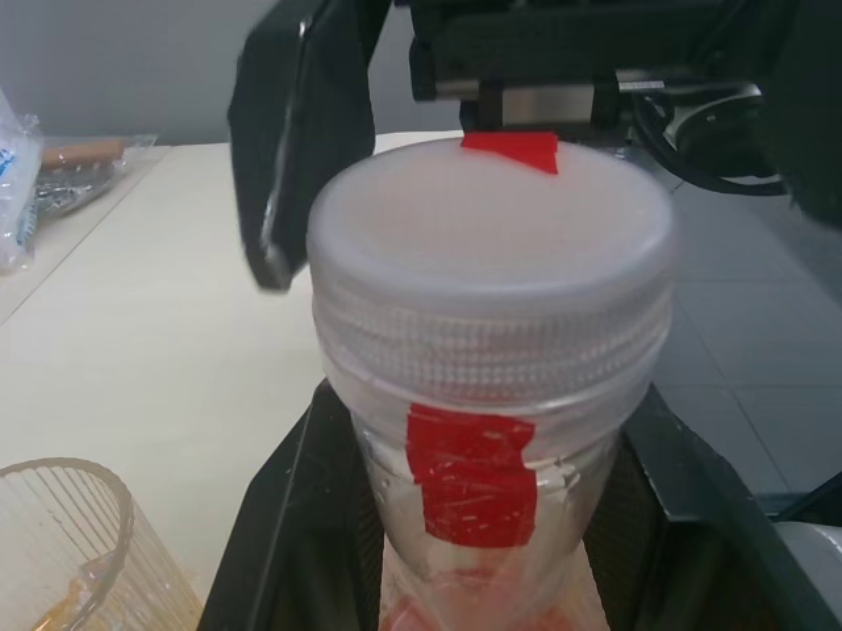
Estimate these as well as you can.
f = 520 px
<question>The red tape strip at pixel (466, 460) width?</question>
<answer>Approx. 1.3 cm.</answer>
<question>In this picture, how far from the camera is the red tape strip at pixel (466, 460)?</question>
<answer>Approx. 5.4 cm.</answer>
